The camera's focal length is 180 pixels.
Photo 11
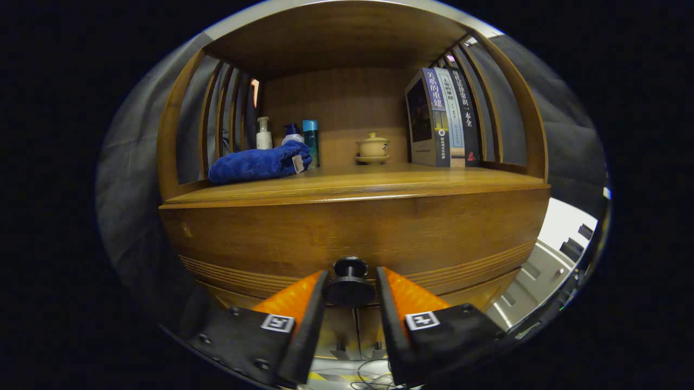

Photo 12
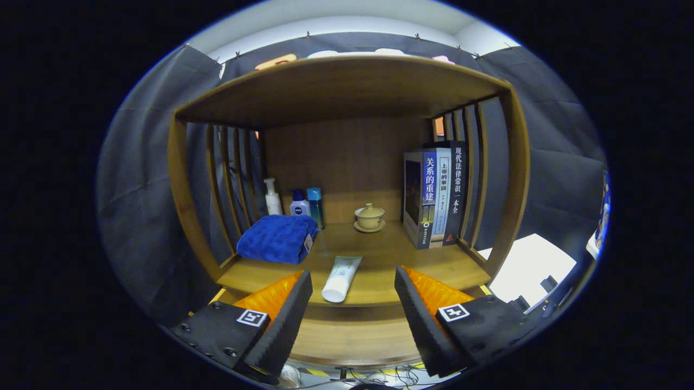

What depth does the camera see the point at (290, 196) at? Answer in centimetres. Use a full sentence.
In this image, the depth of the point at (290, 196) is roughly 62 centimeters.
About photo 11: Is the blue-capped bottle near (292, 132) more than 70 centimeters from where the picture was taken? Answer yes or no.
No.
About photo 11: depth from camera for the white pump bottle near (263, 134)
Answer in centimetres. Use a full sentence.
As far as I can tell, the white pump bottle near (263, 134) is 46 centimeters from the camera.
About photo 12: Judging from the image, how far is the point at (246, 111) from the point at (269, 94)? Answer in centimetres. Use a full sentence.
The distance of the point at (246, 111) from the point at (269, 94) is about 11 centimeters.
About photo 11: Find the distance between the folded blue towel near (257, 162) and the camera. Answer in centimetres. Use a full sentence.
The image puts the folded blue towel near (257, 162) at a depth of 27 centimeters.
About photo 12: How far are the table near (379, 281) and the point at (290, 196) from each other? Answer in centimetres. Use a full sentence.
The vector from the table near (379, 281) to the point at (290, 196) has a length of 46 centimeters.
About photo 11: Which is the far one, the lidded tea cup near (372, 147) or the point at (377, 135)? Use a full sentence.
Comparing how far the lidded tea cup near (372, 147) and the point at (377, 135) are from the camera, the farther is the point at (377, 135).
